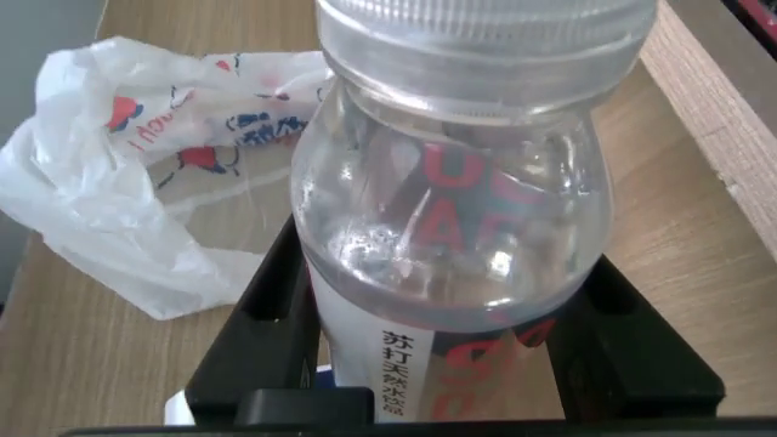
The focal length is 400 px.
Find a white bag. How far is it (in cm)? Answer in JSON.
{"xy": [149, 204], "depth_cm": 17.9}
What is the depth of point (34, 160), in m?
0.20
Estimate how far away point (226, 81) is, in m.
0.32
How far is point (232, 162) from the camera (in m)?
0.35
